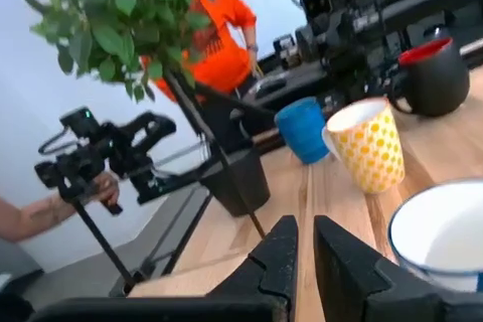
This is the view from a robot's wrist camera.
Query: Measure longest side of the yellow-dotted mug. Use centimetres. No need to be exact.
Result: 13 centimeters.
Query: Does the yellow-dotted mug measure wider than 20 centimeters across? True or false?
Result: False.
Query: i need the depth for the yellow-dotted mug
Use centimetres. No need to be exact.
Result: 40 centimeters.
